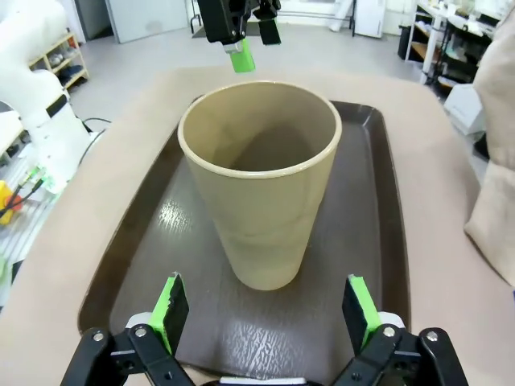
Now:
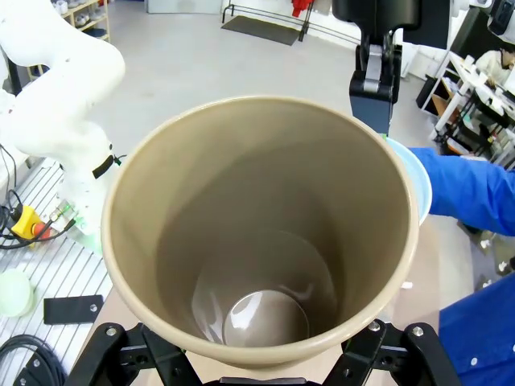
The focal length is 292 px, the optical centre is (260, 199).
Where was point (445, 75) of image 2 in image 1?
[417, 19]
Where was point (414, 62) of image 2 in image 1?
[386, 20]
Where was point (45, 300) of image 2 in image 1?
[13, 265]
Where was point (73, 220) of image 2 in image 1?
[41, 180]
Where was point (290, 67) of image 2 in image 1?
[265, 53]
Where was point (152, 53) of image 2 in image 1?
[130, 75]
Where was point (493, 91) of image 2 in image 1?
[467, 19]
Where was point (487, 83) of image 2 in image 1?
[458, 13]
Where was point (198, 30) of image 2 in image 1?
[170, 45]
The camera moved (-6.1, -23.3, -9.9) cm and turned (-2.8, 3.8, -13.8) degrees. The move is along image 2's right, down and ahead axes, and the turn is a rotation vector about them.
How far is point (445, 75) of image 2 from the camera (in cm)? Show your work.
Same point in image 1: (417, 19)
Lens distortion: too large to triangulate
Depth ~ 233.2 cm
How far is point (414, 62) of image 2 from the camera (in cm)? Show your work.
Same point in image 1: (386, 20)
Lens distortion: too large to triangulate
Depth ~ 304.8 cm
